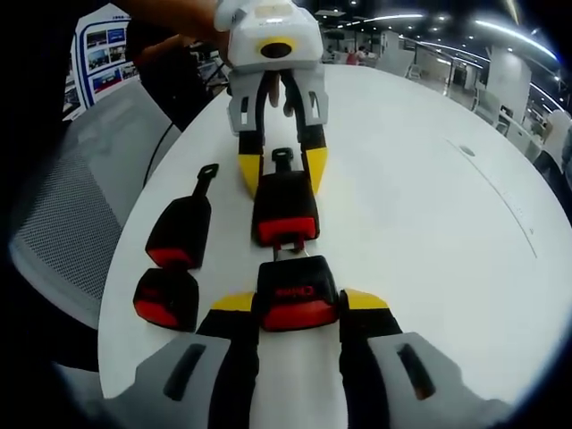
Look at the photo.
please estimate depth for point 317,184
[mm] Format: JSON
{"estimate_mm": 178}
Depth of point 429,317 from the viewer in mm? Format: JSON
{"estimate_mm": 93}
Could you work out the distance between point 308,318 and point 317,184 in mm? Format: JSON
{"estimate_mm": 123}
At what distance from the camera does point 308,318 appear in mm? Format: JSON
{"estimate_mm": 90}
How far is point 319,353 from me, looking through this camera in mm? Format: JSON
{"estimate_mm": 92}
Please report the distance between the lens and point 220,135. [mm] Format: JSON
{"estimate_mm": 320}
